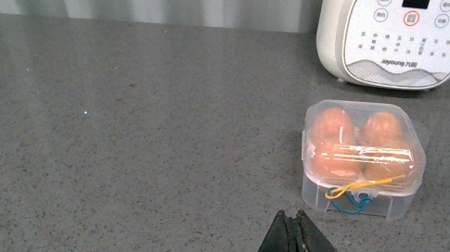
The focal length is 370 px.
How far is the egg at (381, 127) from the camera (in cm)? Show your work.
Physical size: about 3.8 cm
Edge pixels: (360, 133), (401, 123)
Size in pixels = sqrt((401 - 360)^2 + (133 - 123)^2) = 42 px
Distance = focal length * physical size / size in pixels = 370 * 3.8 / 42 = 33.5 cm
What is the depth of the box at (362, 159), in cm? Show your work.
Physical size: about 9.9 cm
Edge pixels: (302, 155), (425, 164)
Size in pixels = sqrt((425 - 302)^2 + (164 - 155)^2) = 123 px
Distance = focal length * physical size / size in pixels = 370 * 9.9 / 123 = 29.8 cm
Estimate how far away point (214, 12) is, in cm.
74.0
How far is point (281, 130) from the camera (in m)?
0.43
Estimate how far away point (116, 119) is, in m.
0.44
